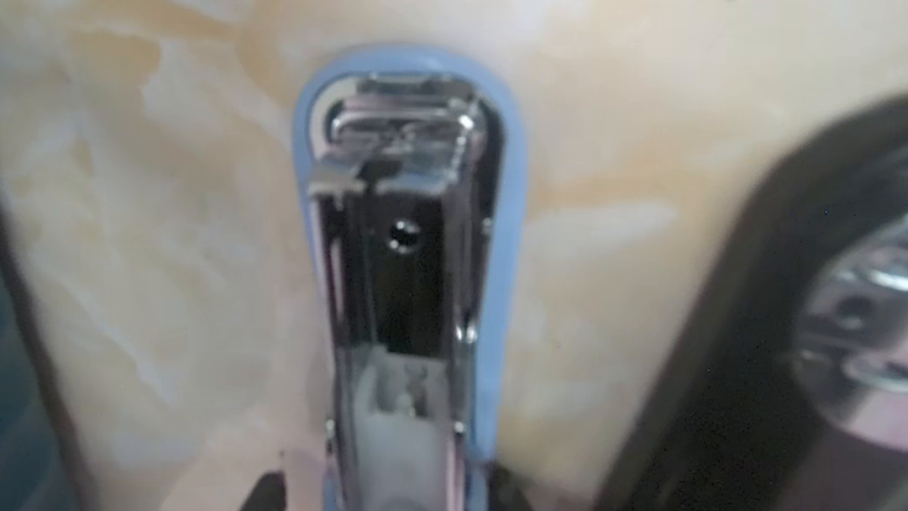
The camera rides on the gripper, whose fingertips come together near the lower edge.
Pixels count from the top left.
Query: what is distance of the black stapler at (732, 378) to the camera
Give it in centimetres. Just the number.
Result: 6.4
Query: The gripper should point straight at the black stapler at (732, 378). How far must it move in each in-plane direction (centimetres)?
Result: 4.0 right, then 4.1 up
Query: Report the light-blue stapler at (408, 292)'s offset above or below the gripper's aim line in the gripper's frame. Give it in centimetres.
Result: 4.8 up
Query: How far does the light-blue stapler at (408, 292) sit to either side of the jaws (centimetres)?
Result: 0.4 right
